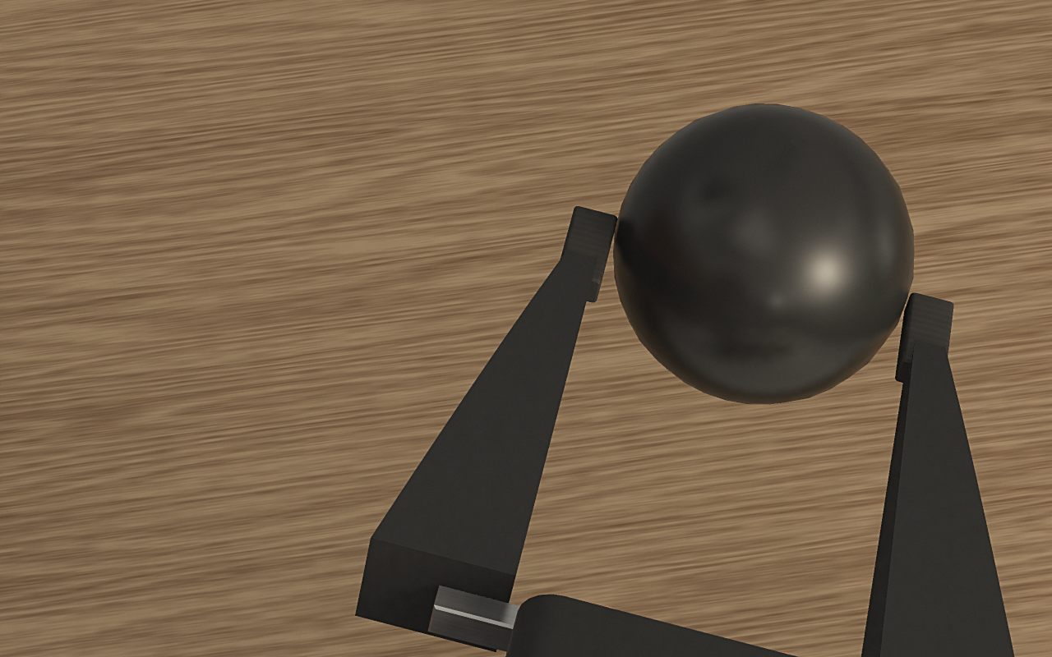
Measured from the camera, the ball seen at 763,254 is 0.6 m away.
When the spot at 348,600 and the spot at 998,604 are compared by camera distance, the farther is the spot at 348,600.
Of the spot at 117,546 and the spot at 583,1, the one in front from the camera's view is the spot at 117,546.
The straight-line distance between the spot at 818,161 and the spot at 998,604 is 0.1 m.
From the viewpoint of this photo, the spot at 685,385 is 2.3 m away.
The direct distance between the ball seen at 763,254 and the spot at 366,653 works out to 1.6 m.
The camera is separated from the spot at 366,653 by 2.2 m.
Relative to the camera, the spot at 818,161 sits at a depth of 0.6 m.
